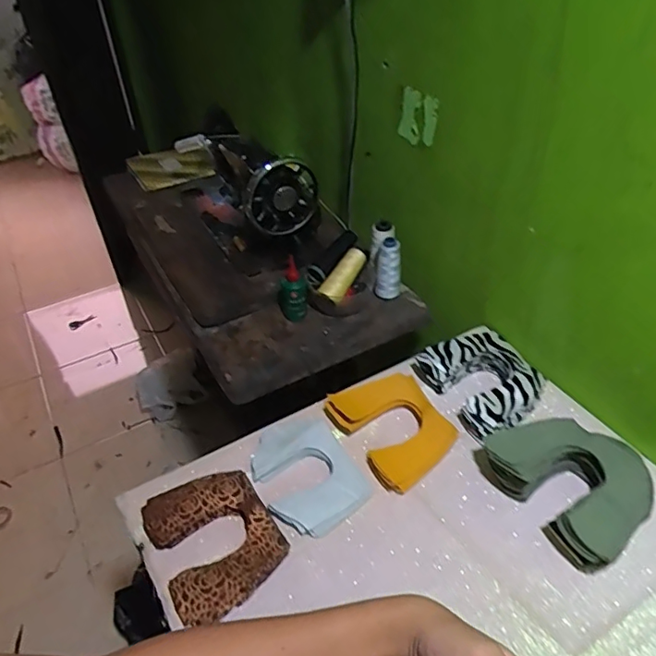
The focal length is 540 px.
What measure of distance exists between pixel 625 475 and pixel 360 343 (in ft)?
1.395

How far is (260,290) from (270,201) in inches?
6.33

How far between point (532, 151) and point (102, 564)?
138.1cm

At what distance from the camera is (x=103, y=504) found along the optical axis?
153.1 centimetres

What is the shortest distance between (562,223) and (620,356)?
0.619ft

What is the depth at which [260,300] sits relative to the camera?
0.970 metres

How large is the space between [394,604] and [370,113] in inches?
35.18

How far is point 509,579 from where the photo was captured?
0.602 metres

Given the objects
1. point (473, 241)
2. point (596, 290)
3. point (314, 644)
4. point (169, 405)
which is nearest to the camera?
point (314, 644)

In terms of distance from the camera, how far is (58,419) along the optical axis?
5.831 feet

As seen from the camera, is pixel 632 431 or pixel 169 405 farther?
pixel 169 405

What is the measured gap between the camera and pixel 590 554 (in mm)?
577

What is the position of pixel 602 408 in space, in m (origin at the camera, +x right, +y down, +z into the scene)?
(0.383, 0.113, 0.752)

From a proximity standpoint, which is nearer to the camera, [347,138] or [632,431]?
[632,431]

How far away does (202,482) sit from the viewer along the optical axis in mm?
673

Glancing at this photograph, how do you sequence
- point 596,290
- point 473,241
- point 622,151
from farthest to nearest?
point 473,241 → point 596,290 → point 622,151

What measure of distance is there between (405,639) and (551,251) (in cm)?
56.7

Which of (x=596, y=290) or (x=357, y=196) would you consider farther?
(x=357, y=196)

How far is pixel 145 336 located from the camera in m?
2.089

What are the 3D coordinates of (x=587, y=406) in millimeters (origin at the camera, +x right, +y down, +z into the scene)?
(370, 113, 769)

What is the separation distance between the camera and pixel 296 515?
0.657m

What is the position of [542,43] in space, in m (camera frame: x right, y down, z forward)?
(0.264, -0.349, 0.662)

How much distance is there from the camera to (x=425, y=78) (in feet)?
2.942
